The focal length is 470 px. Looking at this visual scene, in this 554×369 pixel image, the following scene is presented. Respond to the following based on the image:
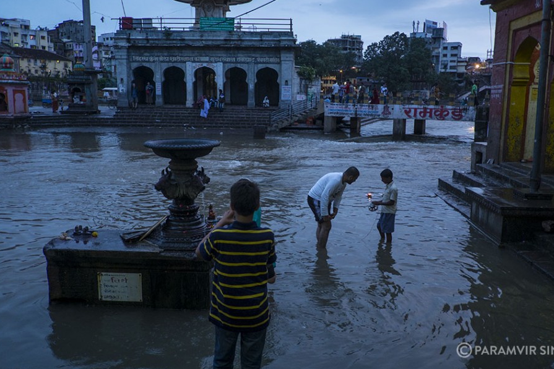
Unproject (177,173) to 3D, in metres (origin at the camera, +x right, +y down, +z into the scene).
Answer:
(-1.05, -0.11, 5.02)

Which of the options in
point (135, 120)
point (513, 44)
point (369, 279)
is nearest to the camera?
point (369, 279)

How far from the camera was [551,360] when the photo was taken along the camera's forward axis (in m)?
4.10

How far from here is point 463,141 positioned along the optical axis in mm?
26065

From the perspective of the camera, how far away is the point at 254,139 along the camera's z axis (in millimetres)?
24722

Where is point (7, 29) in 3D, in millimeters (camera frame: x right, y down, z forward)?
(-45165, -25933, 79913)

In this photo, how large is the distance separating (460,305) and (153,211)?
245 inches

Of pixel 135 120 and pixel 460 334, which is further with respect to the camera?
pixel 135 120

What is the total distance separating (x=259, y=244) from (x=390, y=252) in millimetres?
4529

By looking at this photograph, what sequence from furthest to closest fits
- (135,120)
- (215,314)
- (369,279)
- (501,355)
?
(135,120)
(369,279)
(501,355)
(215,314)

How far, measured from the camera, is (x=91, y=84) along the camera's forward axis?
111 feet

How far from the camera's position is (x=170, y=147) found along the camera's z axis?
4770mm

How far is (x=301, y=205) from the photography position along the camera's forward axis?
1018 centimetres

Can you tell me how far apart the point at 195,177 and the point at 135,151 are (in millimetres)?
15290

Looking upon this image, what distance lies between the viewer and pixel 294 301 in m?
5.39

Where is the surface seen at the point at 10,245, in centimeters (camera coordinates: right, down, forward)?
(-403, 92, 728)

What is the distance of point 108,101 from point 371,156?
47747 millimetres

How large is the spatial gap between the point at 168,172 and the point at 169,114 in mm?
27091

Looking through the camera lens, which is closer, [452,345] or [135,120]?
[452,345]

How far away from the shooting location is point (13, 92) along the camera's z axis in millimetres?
29482

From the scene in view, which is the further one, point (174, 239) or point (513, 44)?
point (513, 44)

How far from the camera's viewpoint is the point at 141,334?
4602 millimetres

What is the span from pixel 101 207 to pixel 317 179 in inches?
236
